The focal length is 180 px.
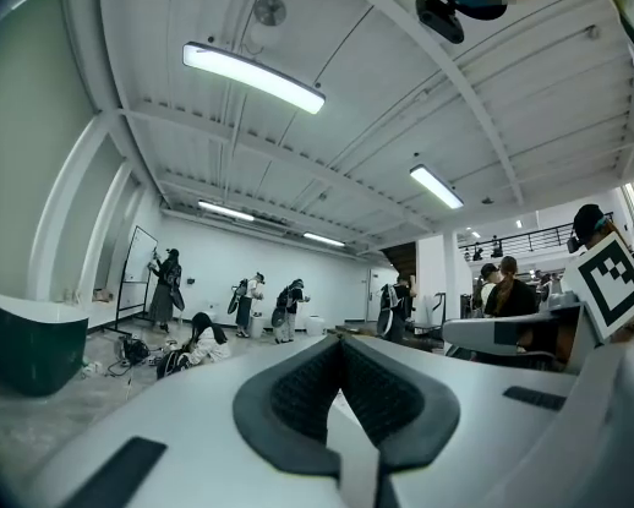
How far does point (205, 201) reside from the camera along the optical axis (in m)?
3.433

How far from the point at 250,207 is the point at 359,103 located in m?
2.922

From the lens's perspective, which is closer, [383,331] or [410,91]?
[410,91]

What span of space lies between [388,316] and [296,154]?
2.914 meters

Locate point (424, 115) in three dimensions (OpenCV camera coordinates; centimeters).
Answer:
(104.4, -139.7, 138.8)

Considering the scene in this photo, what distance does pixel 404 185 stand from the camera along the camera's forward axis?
2.630 meters

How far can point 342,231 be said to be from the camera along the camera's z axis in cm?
472.6

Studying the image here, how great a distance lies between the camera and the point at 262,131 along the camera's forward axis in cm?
199.3

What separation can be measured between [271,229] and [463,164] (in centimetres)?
435.7

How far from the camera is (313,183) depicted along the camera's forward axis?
297.8 centimetres

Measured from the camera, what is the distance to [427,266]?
4042mm

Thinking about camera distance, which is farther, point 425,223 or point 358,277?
point 358,277

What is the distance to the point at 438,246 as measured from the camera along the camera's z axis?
13.220ft

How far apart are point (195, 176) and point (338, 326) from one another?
5.532m

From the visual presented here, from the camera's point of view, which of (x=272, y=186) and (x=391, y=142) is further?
(x=272, y=186)

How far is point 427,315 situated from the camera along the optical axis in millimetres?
3853

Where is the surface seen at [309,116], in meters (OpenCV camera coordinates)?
(-0.117, -1.470, 1.709)

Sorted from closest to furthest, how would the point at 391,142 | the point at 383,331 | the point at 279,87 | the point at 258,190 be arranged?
the point at 279,87
the point at 391,142
the point at 383,331
the point at 258,190

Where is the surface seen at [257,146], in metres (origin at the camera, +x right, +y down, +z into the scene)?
(-0.767, -1.333, 2.081)

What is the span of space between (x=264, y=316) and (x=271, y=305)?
1.133ft

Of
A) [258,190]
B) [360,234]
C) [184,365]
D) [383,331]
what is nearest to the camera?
[184,365]

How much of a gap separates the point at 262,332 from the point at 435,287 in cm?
452.4

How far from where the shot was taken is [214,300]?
4451 millimetres
